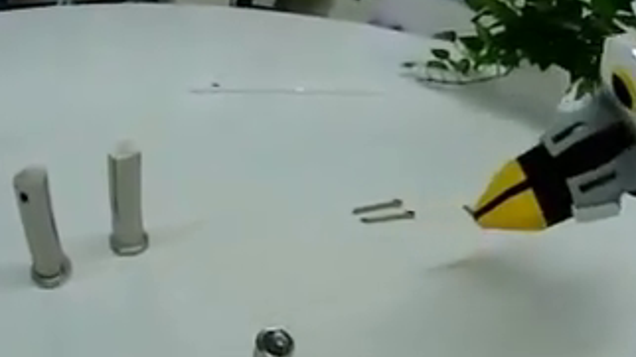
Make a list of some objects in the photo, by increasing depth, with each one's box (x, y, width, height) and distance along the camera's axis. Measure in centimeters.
metal cylinder: [14, 166, 57, 122]; 17.9 cm
metal cylinder: [109, 142, 39, 114]; 21.9 cm

